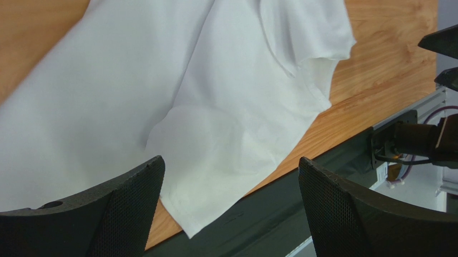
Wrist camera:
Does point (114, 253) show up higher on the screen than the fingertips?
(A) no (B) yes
A

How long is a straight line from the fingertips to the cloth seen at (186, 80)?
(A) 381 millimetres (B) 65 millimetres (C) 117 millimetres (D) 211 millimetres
C

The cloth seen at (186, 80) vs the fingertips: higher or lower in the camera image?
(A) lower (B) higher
B

